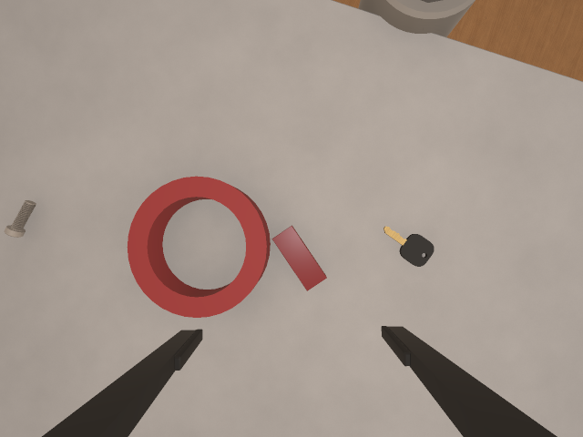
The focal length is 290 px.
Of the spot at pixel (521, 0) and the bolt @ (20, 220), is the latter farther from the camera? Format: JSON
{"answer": false}
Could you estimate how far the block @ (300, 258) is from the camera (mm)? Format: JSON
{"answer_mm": 227}
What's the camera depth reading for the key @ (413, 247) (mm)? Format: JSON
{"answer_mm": 231}
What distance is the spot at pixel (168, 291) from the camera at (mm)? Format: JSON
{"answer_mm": 218}
